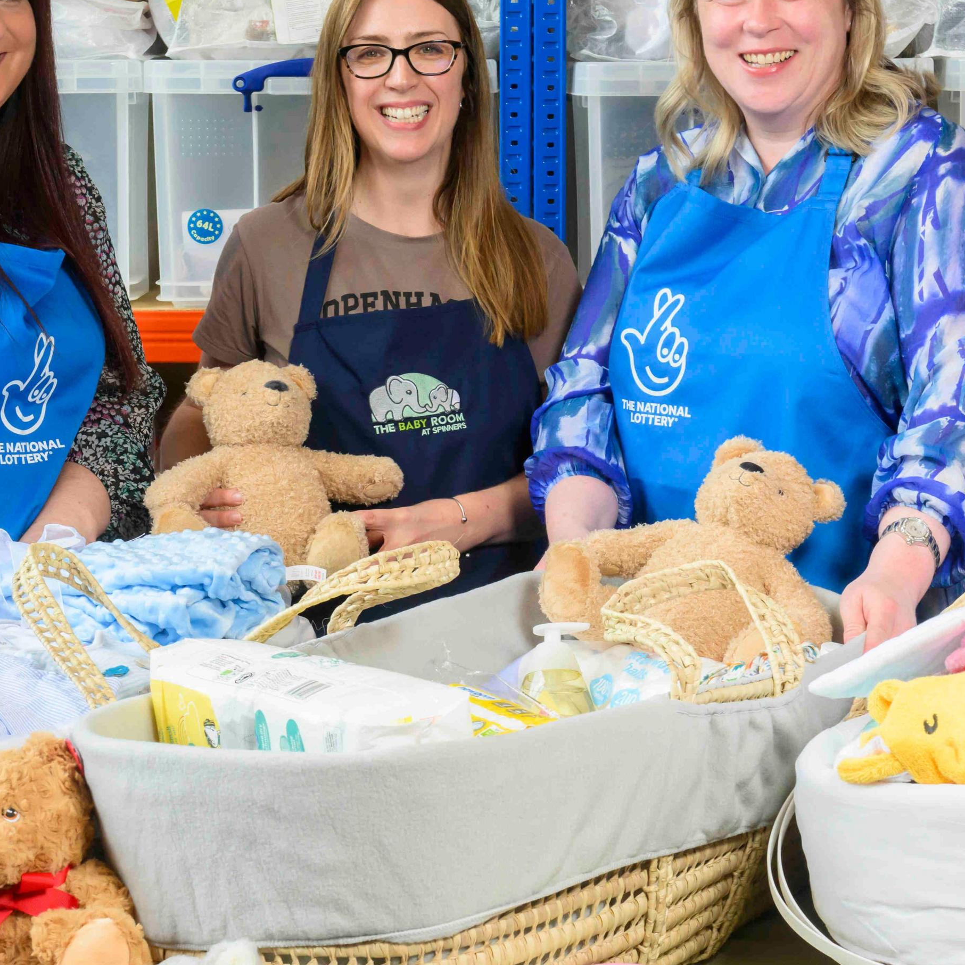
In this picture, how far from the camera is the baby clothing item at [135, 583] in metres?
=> 1.77 m
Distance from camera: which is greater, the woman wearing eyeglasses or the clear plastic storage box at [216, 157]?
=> the clear plastic storage box
